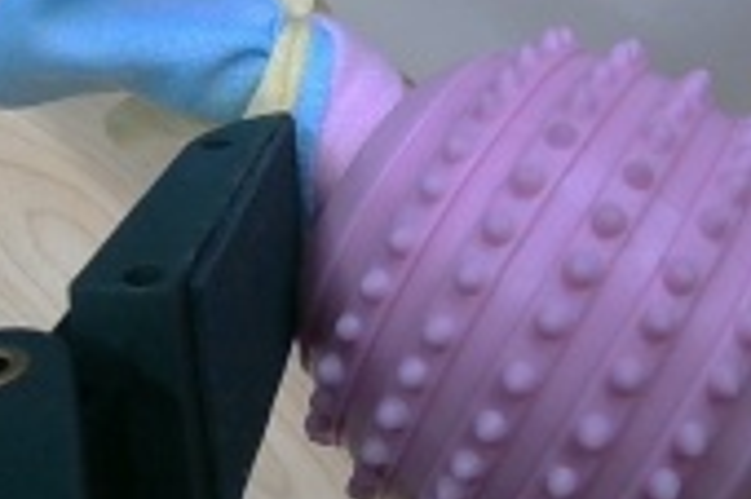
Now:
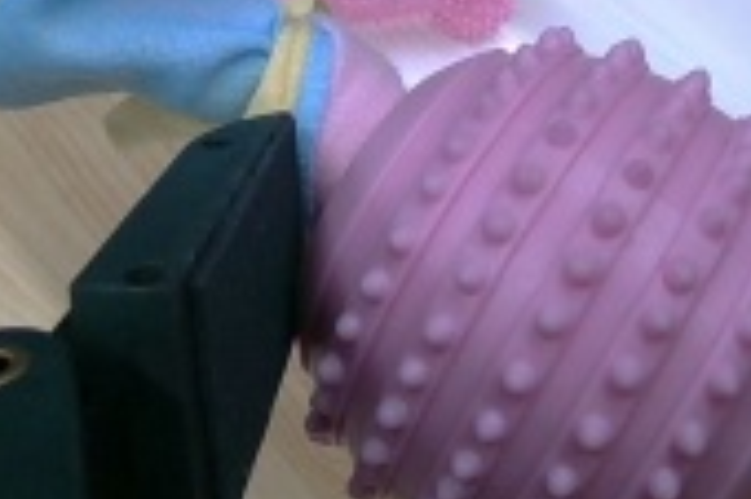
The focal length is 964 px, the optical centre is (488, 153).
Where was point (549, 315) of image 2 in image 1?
moved
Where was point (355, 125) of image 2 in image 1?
moved
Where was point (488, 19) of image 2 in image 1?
out of view
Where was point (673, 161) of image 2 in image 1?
moved
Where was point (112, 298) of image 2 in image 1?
on the gripper
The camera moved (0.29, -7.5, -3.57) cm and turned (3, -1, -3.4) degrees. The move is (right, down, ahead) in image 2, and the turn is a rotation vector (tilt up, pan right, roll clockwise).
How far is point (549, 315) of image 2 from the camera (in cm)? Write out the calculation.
Same point in image 1: it moved, so can't triangulate
Depth ≈ 8.4 cm
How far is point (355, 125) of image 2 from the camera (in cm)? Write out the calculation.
Same point in image 1: it moved, so can't triangulate
Depth ≈ 10.7 cm
